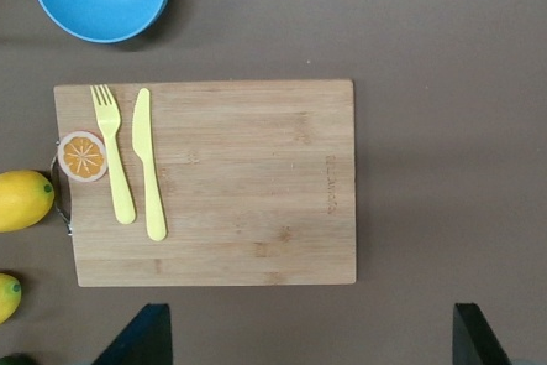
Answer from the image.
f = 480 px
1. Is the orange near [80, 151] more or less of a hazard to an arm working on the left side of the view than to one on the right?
more
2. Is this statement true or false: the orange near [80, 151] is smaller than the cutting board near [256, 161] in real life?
true
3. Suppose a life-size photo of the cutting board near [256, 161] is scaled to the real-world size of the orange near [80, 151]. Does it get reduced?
yes
